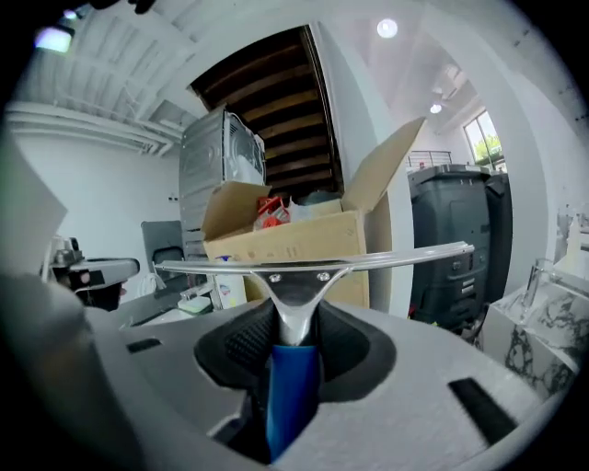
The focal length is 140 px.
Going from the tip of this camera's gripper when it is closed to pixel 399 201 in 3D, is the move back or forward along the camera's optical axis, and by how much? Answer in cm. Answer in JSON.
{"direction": "forward", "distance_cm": 33.1}

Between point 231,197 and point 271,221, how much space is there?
0.810ft

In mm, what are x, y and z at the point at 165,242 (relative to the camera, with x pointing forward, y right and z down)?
(1705, -2031, 108)

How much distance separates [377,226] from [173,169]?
335.0cm

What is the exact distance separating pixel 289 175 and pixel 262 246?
232.9 cm

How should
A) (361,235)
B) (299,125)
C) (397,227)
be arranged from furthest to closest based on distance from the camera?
1. (299,125)
2. (397,227)
3. (361,235)

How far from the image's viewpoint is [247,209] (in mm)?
709

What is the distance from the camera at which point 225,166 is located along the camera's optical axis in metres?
0.777

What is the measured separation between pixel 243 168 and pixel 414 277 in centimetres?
124.5

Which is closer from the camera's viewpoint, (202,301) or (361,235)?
(361,235)

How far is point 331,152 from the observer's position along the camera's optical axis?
181.8 cm

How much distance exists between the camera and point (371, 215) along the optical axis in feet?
2.209

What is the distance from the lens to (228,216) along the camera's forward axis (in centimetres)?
58.1

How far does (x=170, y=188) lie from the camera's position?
2.022 m

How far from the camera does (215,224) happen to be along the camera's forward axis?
0.519 meters

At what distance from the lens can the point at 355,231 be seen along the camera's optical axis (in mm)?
271

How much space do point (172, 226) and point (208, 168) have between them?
1824 mm

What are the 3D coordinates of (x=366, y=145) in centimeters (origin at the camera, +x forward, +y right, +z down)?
(56.8, 35.0, -44.0)

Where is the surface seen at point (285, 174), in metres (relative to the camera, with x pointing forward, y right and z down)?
(2.354, -0.168, -1.092)

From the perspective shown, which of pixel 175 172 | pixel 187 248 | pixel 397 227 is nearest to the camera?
pixel 397 227

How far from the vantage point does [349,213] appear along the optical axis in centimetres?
26.4

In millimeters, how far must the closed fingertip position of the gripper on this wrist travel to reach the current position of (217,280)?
331

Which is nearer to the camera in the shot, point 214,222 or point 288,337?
point 288,337

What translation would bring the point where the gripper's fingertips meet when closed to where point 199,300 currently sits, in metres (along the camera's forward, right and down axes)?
(0.355, -0.376, 0.206)

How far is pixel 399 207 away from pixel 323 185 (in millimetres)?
2157

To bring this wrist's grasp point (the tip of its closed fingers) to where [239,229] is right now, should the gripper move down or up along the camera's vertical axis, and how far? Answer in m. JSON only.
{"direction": "up", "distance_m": 0.085}

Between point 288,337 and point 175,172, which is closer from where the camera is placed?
point 288,337
